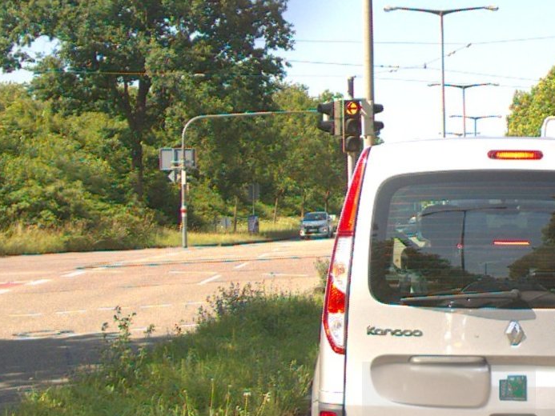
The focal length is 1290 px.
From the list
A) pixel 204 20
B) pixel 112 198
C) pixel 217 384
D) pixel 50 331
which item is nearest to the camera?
pixel 217 384

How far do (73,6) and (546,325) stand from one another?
70807mm

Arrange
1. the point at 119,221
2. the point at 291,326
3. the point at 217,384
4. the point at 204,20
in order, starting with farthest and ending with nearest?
the point at 204,20, the point at 119,221, the point at 291,326, the point at 217,384

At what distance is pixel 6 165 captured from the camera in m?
58.2

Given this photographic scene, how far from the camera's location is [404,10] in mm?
59491

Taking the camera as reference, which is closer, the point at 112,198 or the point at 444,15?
the point at 444,15

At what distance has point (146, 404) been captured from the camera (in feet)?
26.6

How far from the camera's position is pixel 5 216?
5003cm

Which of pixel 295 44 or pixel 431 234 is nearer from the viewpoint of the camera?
pixel 431 234

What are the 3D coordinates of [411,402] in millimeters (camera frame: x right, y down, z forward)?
(576, 804, 5597)

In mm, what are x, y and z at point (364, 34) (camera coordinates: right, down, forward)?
(1604, -3061, 23945)

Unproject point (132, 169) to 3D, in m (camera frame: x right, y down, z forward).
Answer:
(-8.08, -2.10, 75.62)

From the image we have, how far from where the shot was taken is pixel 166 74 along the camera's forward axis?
68.3 meters

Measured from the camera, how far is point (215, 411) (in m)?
8.12

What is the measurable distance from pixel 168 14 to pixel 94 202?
15.5 metres

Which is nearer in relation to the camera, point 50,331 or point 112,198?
point 50,331

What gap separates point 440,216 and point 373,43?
56.5ft

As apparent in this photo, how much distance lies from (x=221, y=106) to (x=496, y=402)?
210 feet

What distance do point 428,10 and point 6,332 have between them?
1720 inches

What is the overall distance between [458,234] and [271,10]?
69.3 m

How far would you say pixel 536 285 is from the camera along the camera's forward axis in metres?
5.23

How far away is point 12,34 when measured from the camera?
7338cm

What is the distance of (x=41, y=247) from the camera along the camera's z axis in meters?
49.3
